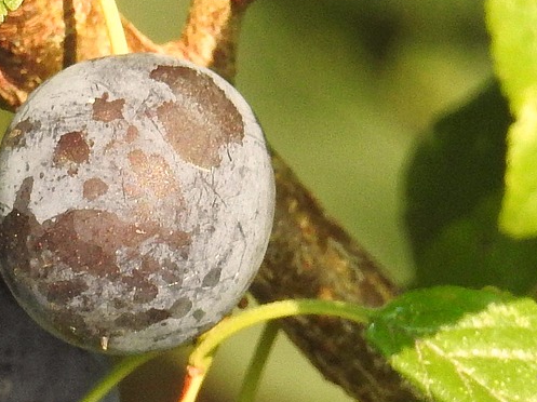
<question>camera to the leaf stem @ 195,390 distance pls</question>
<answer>The camera is 20.1 cm from the leaf stem @ 195,390.</answer>
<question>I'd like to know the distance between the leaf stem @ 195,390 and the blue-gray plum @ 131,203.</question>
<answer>Looks like 3.2 cm.</answer>
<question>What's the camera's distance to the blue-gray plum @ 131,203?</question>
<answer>Looks like 17.6 cm.</answer>
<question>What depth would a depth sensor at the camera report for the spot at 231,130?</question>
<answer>Somewhere near 18.1 cm.</answer>
